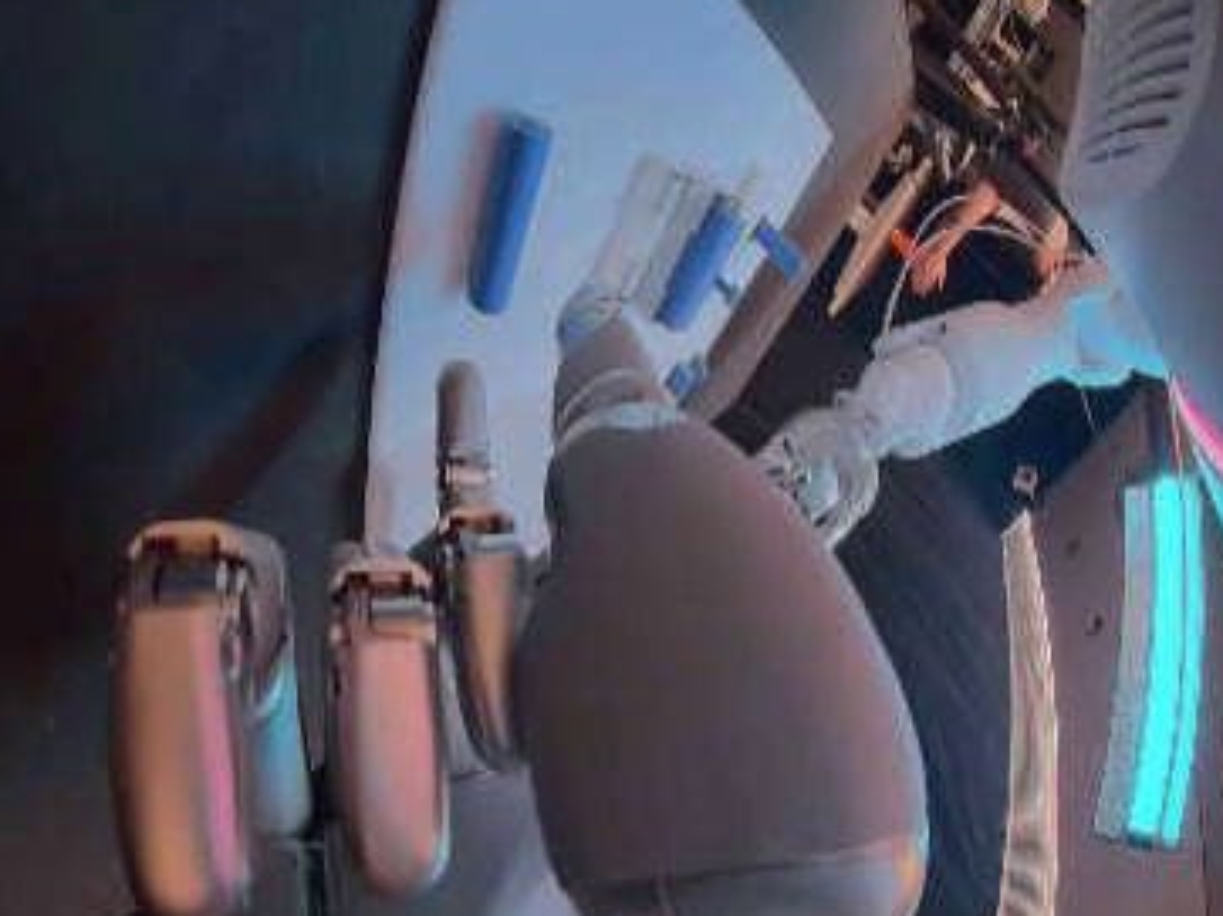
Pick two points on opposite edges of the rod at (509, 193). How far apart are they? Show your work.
True size ≈ 4.9 cm
Edge pixels: (483, 308), (527, 121)
Size in the image = √((527 − 483)² + (308 − 121)²) = 192 px
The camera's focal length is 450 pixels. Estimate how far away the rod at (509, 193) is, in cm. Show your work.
Distance from the camera = focal length × true size ÷ size in the image = 450 × 4.9 ÷ 192 = 11.5 cm
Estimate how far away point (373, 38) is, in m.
0.077
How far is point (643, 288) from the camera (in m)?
0.216
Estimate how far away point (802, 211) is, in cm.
38.4
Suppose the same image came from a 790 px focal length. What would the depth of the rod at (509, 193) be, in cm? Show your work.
Distance from the camera = focal length × true size ÷ size in the image = 790 × 4.9 ÷ 192 = 20.2 cm
